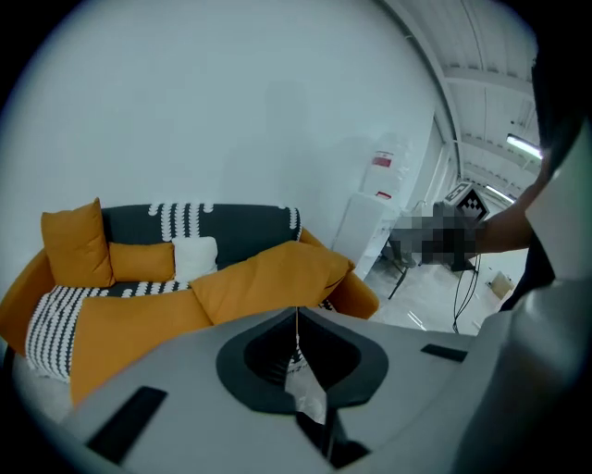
the surface at (194, 201) depth from viewpoint:
23 inches
which farther the surface at (242, 194) vs the surface at (340, 323):
the surface at (242, 194)
the surface at (372, 299) vs the surface at (376, 283) nearer:
the surface at (372, 299)
Distance (the surface at (340, 323), the surface at (314, 229)):
39 inches
est. distance the surface at (372, 299) to the surface at (376, 283):
48 inches
